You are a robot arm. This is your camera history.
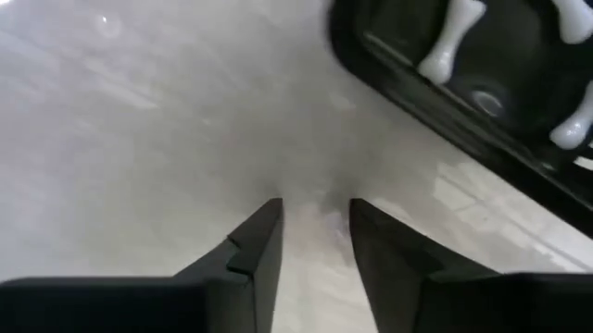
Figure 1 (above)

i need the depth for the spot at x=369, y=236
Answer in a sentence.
Measured from the camera, the spot at x=369, y=236 is 0.088 m away.

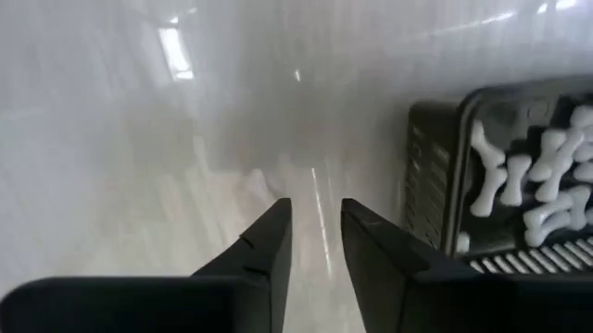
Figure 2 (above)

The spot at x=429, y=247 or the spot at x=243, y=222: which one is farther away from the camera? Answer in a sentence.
Comparing the spot at x=429, y=247 with the spot at x=243, y=222, the object at greater depth is the spot at x=243, y=222.

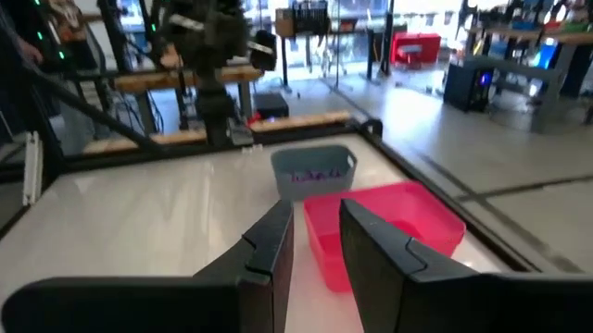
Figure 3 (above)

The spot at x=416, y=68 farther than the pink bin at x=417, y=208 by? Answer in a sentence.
In this image, the spot at x=416, y=68 is behind the pink bin at x=417, y=208 by roughly 4.149 m.

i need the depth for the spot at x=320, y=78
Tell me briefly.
The depth of the spot at x=320, y=78 is 4.891 m.

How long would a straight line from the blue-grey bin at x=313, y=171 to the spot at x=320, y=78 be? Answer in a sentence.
The distance separating the blue-grey bin at x=313, y=171 and the spot at x=320, y=78 is roughly 4.527 m.

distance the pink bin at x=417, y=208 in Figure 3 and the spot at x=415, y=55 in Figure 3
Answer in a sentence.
The pink bin at x=417, y=208 in Figure 3 and the spot at x=415, y=55 in Figure 3 are 4.695 m apart.

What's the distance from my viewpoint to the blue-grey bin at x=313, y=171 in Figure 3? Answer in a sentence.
From where the picture was taken, the blue-grey bin at x=313, y=171 in Figure 3 is about 0.618 m away.

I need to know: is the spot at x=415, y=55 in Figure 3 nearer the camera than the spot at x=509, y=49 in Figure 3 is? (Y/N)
N

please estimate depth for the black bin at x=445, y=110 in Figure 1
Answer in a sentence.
Looking through the camera, the black bin at x=445, y=110 in Figure 1 is about 0.102 m away.

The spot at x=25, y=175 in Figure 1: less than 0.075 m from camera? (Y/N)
N

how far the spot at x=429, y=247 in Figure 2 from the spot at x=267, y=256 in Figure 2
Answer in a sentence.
The segment joining the spot at x=429, y=247 in Figure 2 and the spot at x=267, y=256 in Figure 2 has a length of 0.038 m.

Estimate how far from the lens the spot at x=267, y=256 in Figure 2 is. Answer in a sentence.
In camera coordinates, the spot at x=267, y=256 in Figure 2 has a depth of 0.066 m.

